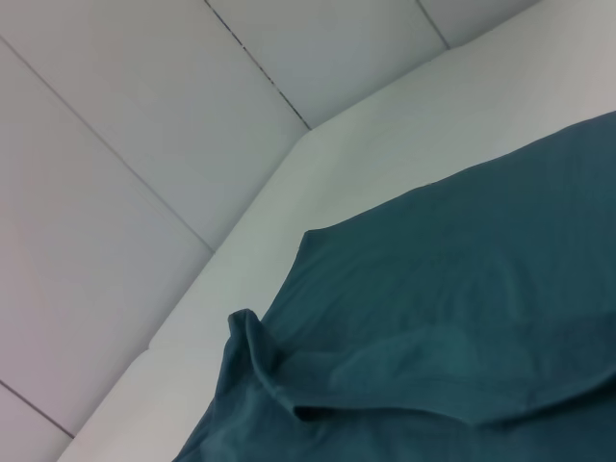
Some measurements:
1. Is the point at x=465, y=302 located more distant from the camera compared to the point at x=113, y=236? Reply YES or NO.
NO
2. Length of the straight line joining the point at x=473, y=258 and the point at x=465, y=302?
52 millimetres
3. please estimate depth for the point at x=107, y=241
938 millimetres
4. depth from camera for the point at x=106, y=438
751 millimetres
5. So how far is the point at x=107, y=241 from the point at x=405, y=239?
548 millimetres
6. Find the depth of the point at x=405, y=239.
589 millimetres
